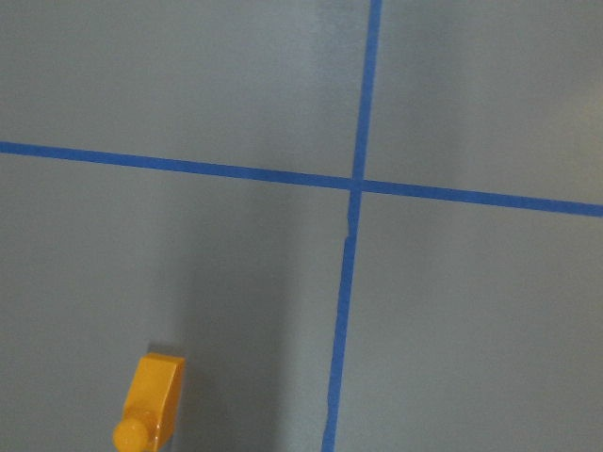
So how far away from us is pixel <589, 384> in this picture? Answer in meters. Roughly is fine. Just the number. 0.35
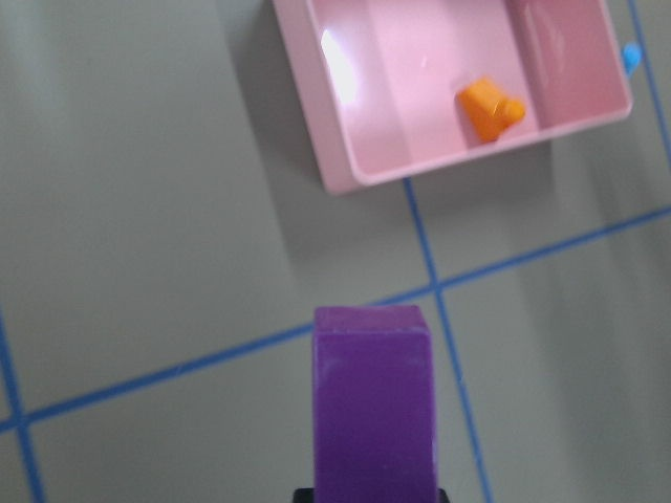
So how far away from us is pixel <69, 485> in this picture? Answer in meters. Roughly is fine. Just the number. 0.41
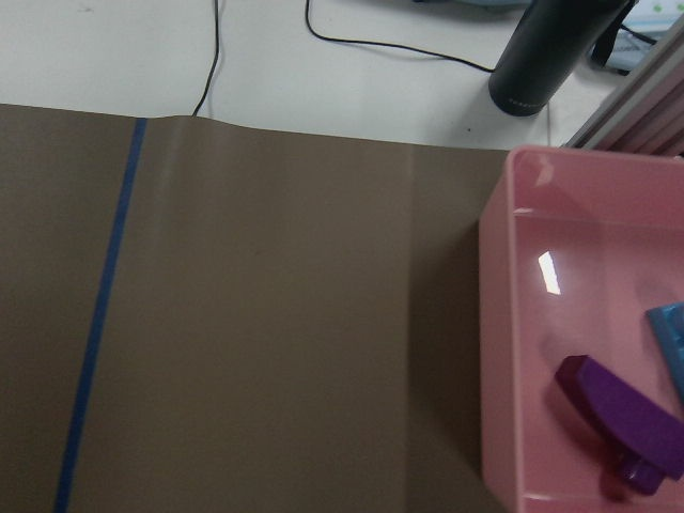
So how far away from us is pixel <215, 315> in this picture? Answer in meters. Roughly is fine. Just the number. 0.40
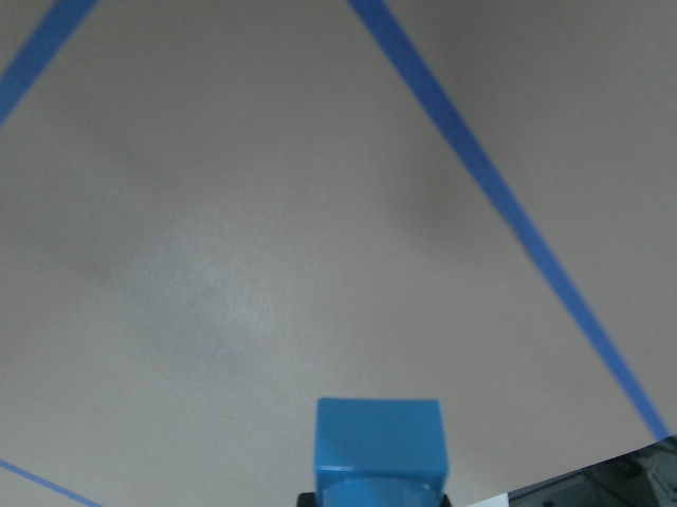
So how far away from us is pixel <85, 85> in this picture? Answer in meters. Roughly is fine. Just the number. 0.18
